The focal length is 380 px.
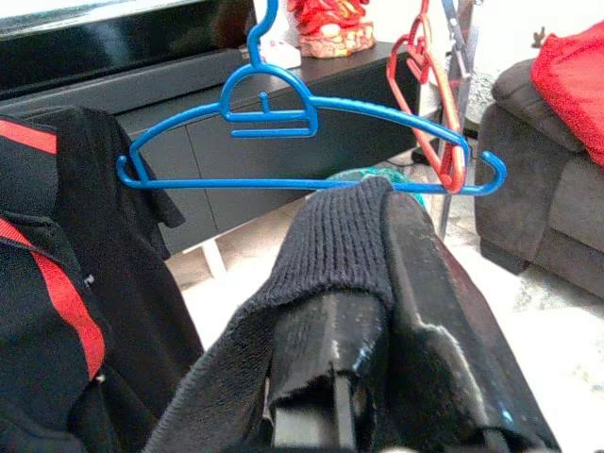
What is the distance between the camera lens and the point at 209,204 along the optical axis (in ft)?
3.271

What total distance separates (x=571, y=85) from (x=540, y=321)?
1.829ft

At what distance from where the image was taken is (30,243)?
241mm

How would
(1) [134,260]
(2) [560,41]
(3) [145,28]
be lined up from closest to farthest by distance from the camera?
(1) [134,260] → (2) [560,41] → (3) [145,28]

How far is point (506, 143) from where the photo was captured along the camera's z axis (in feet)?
2.931

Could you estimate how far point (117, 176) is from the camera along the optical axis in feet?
1.228

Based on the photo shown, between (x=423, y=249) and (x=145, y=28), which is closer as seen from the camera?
(x=423, y=249)

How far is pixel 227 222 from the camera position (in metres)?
1.059

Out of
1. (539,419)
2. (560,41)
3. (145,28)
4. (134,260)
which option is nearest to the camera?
(539,419)

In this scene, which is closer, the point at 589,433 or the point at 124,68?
the point at 589,433

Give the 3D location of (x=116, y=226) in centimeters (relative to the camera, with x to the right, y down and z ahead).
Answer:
(-17.7, 0.6, 36.2)

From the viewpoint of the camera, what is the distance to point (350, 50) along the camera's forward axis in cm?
116.7

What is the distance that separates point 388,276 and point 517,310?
1079 mm

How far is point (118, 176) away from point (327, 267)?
365 millimetres

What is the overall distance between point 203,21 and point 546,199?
0.951 m

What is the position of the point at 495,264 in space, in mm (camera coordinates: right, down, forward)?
(551, 125, 1092)

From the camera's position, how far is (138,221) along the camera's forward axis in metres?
0.400

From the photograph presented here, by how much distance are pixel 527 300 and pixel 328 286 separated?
3.673 feet

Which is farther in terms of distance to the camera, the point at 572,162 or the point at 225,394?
the point at 572,162

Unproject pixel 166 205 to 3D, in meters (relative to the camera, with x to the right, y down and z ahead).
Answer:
(-0.154, -0.018, 0.432)

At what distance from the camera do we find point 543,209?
0.869 metres

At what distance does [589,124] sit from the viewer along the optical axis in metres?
0.707

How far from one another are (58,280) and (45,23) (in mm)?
855
